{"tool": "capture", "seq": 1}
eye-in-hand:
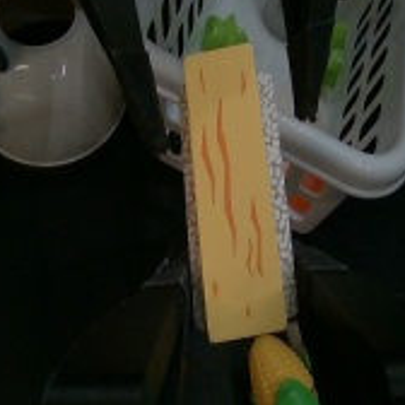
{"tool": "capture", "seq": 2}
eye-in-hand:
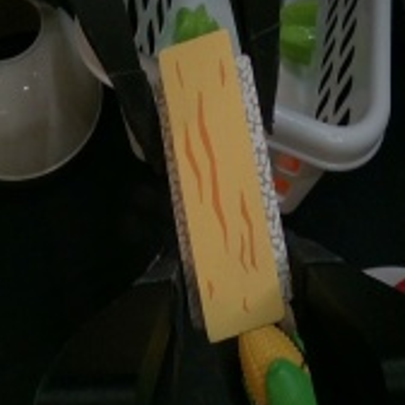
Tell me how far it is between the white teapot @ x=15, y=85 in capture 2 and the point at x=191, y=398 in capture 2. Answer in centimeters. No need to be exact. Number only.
18
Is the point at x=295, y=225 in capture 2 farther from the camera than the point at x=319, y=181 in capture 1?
Yes.
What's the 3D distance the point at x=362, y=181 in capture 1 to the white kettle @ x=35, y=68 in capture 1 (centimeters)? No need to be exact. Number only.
20
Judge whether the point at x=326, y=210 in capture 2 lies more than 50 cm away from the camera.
No.
